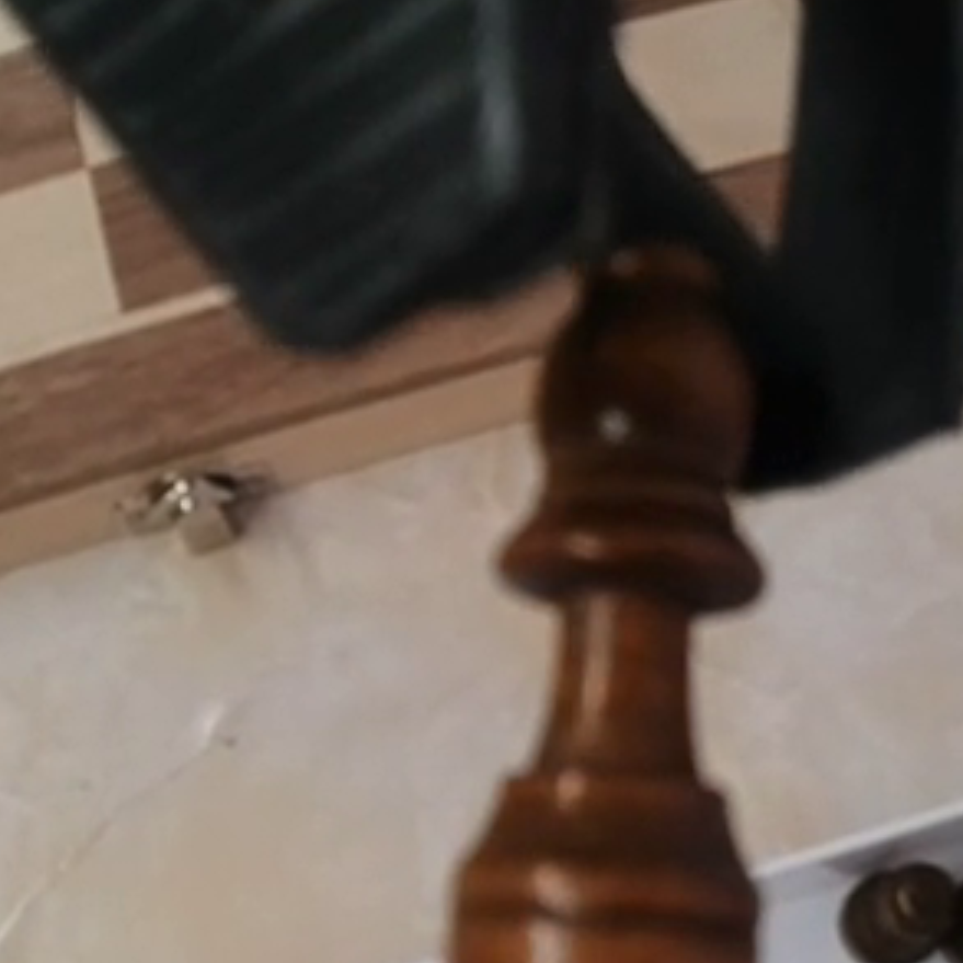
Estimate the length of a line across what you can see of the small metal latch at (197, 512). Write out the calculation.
Actual size ≈ 2.0 cm
Edge pixels: (119, 512), (244, 512)
Size in pixels = 244 - 119 = 125 px
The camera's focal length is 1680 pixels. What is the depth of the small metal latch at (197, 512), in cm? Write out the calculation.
Depth = focal length × actual size / size in pixels = 1680 × 2.0 / 125 = 26.9 cm
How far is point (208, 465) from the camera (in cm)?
26.3
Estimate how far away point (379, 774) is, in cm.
26.5
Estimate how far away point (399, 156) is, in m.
0.067
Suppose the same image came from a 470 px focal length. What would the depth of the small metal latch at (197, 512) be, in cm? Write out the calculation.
Depth = focal length × actual size / size in pixels = 470 × 2.0 / 125 = 7.5 cm
